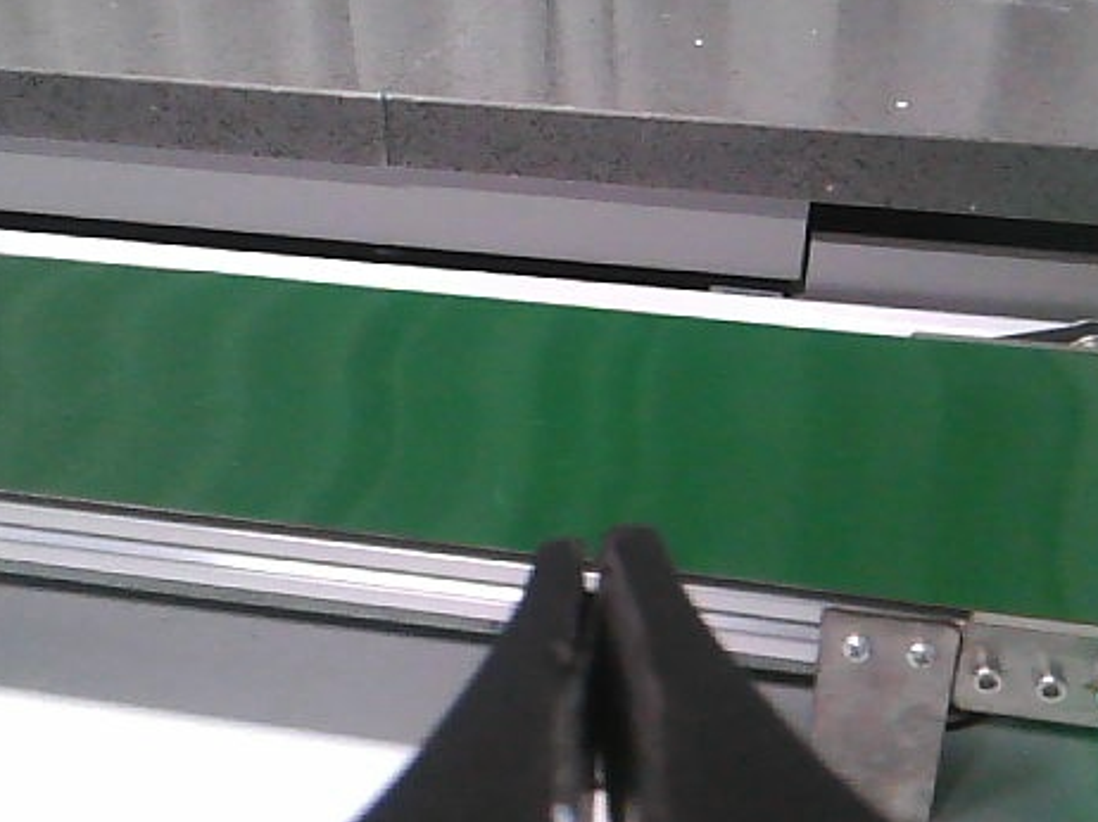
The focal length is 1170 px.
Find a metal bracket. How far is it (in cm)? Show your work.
Pixel: (892, 690)
Opposite edges: (814, 707), (944, 727)
Size in pixels = √((944 - 814)² + (727 - 707)²) = 132 px
True size ≈ 3.2 cm
Depth = focal length · true size / size in pixels = 1170 · 3.2 / 132 = 28.4 cm
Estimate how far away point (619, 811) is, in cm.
9.1
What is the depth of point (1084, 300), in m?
0.598
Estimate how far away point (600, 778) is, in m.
0.093
